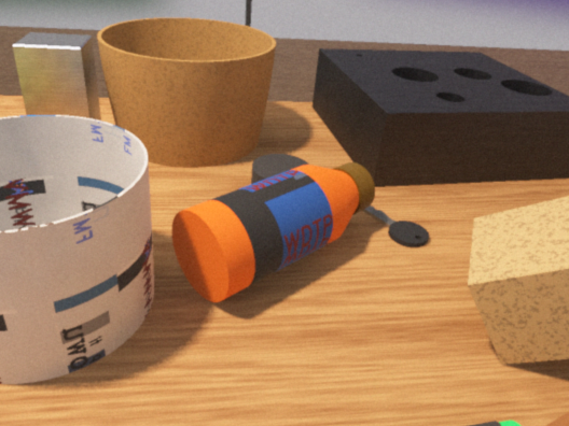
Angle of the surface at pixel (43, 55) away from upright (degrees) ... 0 deg
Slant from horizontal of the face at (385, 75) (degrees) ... 0 deg
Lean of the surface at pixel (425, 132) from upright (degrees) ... 0 deg
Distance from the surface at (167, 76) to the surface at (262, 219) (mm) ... 133 mm
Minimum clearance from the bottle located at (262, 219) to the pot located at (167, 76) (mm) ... 76 mm
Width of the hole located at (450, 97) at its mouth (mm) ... 21 mm
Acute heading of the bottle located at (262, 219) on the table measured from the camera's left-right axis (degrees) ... 43 deg
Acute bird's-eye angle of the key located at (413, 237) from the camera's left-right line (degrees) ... 61 deg
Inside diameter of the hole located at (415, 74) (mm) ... 38 mm
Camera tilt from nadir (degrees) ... 57 deg
